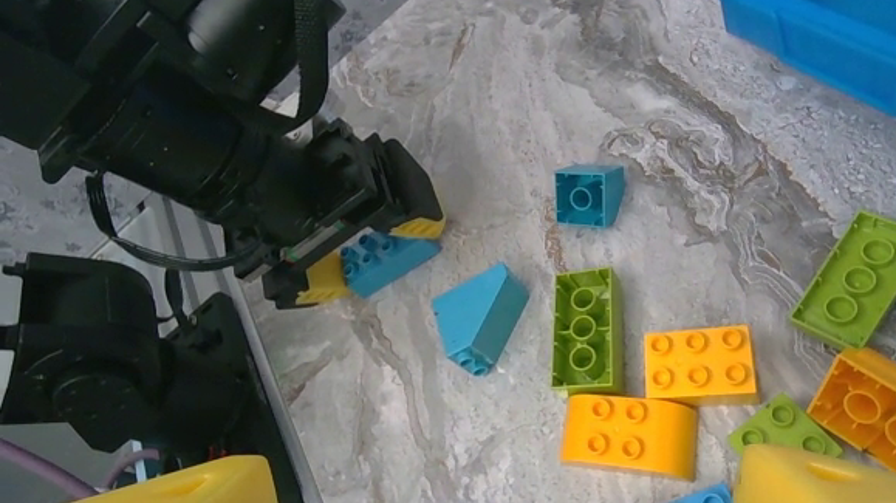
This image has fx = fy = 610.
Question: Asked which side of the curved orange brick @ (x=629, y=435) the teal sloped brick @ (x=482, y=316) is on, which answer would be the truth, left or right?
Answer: left

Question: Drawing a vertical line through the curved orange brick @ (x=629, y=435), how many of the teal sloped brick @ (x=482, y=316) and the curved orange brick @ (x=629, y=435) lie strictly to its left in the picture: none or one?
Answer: one

